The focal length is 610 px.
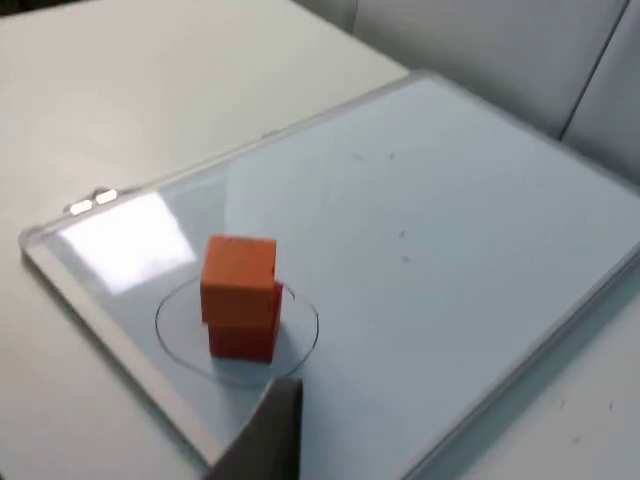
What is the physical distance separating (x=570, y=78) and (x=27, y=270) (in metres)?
0.65

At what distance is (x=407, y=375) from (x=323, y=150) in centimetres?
30.8

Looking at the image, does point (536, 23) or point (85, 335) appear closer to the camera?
point (85, 335)

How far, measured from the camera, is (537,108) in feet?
2.64

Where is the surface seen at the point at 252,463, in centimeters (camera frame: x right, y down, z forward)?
(-0.9, 2.7, 8.0)

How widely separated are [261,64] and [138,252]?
0.39 m

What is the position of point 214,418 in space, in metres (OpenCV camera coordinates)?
(-0.078, 0.120, 0.454)

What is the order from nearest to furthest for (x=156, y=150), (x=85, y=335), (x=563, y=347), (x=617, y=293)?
(x=85, y=335) → (x=563, y=347) → (x=617, y=293) → (x=156, y=150)

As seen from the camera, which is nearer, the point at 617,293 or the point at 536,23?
the point at 617,293

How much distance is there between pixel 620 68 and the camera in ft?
2.31

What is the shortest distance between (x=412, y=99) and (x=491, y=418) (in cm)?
46.4

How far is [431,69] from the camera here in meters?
0.91

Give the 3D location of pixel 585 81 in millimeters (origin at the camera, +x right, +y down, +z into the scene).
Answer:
(321, -213, 742)

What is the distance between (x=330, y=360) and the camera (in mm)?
500

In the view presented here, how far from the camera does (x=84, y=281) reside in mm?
528

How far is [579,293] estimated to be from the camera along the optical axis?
1.930 feet

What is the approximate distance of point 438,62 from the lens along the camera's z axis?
89.3cm

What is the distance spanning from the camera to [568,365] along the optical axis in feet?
1.76

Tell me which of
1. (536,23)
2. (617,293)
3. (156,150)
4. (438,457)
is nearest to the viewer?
(438,457)

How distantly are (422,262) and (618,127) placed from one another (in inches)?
13.17

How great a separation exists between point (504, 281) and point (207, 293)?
1.000 ft

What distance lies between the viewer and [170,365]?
48.0 cm

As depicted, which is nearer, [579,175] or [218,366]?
[218,366]
